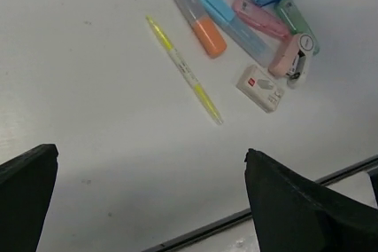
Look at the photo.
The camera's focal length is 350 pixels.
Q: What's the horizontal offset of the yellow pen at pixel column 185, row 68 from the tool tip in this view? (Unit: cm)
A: right: 3
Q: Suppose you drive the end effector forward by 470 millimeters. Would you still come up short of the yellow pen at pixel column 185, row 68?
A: no
